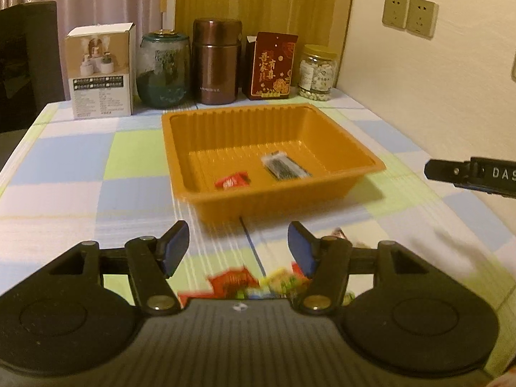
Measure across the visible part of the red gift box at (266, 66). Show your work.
True size ≈ 11.3 cm
Endpoints: (245, 64), (292, 69)
Size in the image = √((292 - 245)² + (69 - 64)²) = 47 px
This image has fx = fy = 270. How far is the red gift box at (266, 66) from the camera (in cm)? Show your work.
Depth = focal length × true size / size in the image = 270 × 11.3 / 47 = 64.9 cm
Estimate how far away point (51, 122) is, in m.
0.472
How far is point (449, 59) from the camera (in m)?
0.402
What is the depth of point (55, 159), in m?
0.370
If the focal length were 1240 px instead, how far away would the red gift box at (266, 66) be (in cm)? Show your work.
Depth = focal length × true size / size in the image = 1240 × 11.3 / 47 = 298.1 cm
